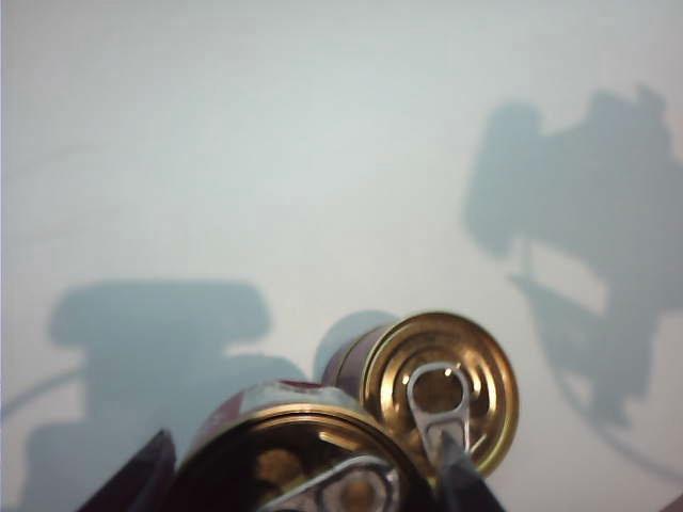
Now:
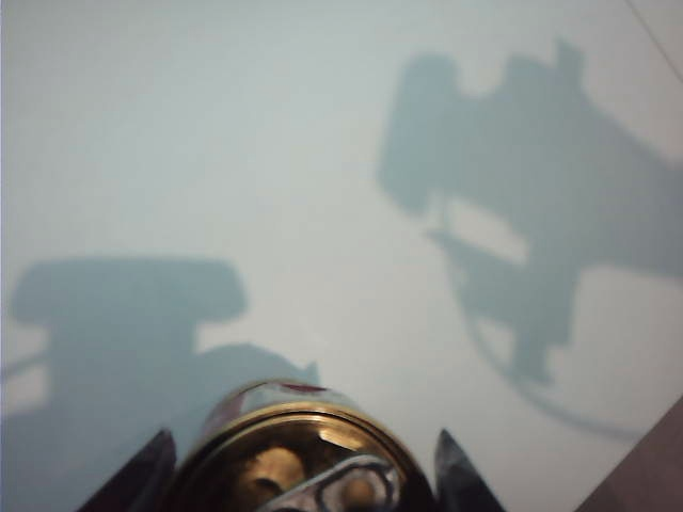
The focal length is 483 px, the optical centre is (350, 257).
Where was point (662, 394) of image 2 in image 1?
out of view
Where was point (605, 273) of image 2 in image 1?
out of view
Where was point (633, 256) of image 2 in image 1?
out of view
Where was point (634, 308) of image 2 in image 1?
out of view
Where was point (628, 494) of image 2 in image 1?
out of view
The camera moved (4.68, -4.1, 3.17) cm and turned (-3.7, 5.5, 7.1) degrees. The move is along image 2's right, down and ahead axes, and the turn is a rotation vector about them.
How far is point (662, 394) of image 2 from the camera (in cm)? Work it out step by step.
Match in image 1: out of view, so can't triangulate
Depth by eye ≈ 26.0 cm
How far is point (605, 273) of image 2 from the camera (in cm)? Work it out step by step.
Match in image 1: out of view, so can't triangulate
Depth by eye ≈ 26.8 cm
